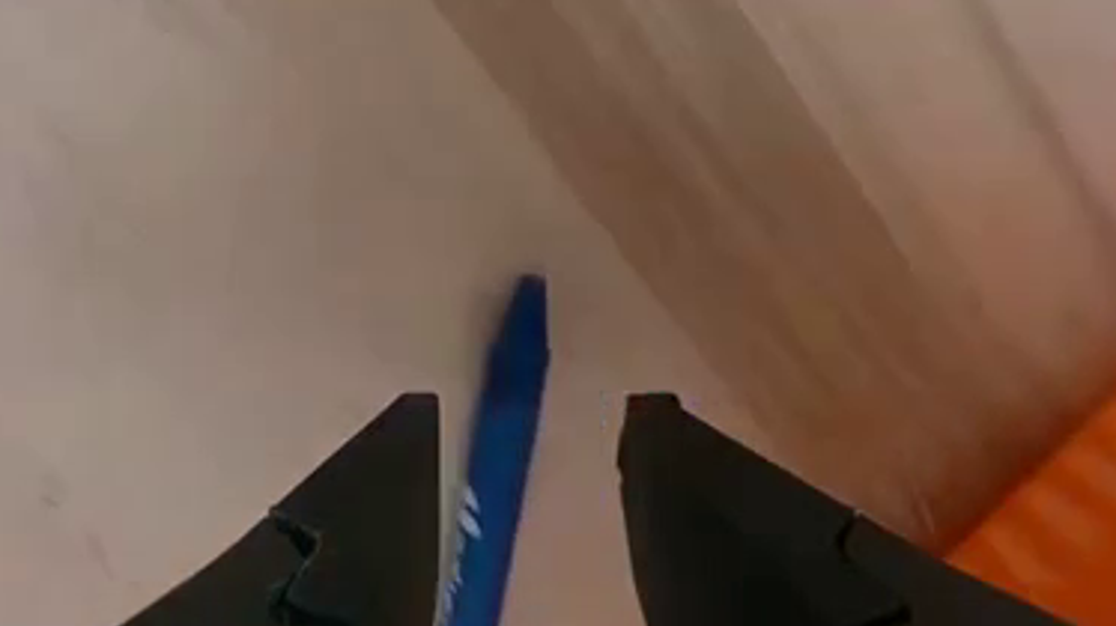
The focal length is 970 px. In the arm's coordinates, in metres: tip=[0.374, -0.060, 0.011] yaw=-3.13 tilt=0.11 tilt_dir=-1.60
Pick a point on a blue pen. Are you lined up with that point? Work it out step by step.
Blue pen: at (487, 472)
Spot straight below the gripper: (533, 388)
Offset right in the picture ≈ -0.006 m
Offset up in the picture ≈ -0.011 m
Picture right, in the arm's axes = (cos(yaw), sin(yaw)) = (cos(-3.13), sin(-3.13)) = (-1.000, -0.012)
Picture up, in the arm's axes = (-sin(yaw), cos(yaw)) = (0.012, -1.000)
Move = offset right * picture right + offset up * picture up = -0.006 * (-1.000, -0.012) + (-0.011) * (0.012, -1.000) = (0.006, 0.011) m
Target = tip + move = (0.374, -0.060) + (0.006, 0.011) = (0.380, -0.049) m
Distance to move = sqrt(0.006^2 + 0.011^2) = 0.013 m
Lined up (within 0.02 m)? 0.013 < 0.02, so yes
